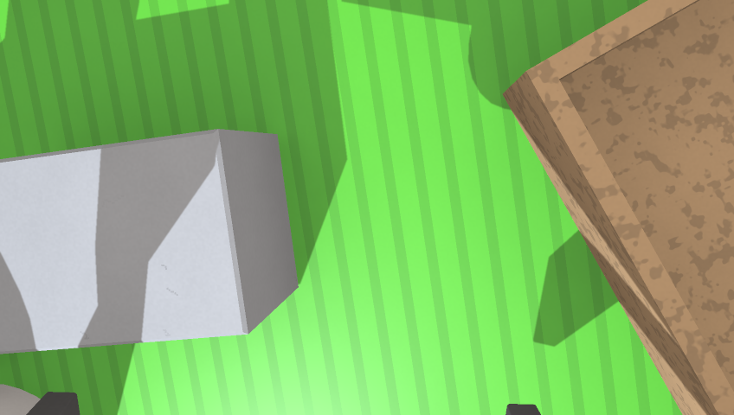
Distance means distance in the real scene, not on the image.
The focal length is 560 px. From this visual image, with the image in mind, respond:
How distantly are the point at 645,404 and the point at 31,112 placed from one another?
0.19 metres

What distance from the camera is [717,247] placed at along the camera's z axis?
0.14 metres

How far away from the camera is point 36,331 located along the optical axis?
122mm

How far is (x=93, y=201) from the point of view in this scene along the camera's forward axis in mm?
117

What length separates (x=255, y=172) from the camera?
5.17 inches

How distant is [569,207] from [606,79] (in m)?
0.03

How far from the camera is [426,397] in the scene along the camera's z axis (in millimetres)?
155

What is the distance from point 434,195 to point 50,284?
3.67 inches

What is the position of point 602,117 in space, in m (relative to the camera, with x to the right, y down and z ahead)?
(0.058, -0.022, 0.138)

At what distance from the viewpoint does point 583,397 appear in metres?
0.15

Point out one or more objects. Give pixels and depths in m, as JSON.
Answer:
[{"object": "box", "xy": [143, 241], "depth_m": 0.116}]

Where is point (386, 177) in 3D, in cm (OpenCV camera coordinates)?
(0.5, -0.8, 15.0)

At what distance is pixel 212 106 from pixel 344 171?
0.04 meters

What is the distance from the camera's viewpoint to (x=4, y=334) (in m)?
0.12

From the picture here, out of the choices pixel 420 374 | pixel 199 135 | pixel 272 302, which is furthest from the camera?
pixel 420 374

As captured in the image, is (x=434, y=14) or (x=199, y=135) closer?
(x=199, y=135)

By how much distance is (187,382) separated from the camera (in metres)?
0.16
